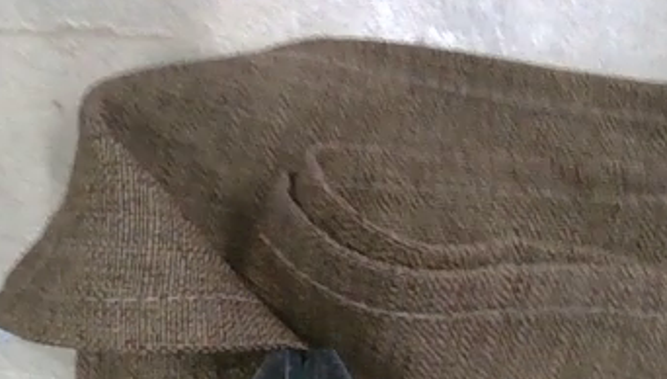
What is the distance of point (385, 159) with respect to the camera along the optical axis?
0.162 metres

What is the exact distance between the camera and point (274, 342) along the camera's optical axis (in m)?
0.147

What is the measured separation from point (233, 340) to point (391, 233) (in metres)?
0.034

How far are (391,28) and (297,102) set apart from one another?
2.7 centimetres

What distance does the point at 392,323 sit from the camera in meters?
0.147

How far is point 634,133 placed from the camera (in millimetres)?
171

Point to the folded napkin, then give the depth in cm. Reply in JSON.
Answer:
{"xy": [638, 336], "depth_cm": 15.6}

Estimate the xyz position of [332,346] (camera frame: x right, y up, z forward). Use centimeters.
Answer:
(0.0, -2.8, 14.7)

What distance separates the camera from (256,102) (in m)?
0.161

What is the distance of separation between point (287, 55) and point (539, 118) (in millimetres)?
51

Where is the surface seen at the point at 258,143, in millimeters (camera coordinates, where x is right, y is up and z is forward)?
(-14, 8, 159)

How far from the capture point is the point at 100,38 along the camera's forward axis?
16.8 centimetres

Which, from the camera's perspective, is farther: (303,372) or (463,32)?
(463,32)

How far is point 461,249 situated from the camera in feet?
0.505

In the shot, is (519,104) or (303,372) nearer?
(303,372)

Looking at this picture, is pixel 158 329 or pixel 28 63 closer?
pixel 158 329

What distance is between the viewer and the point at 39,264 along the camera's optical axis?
15.4cm

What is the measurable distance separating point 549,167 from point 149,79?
0.078 metres
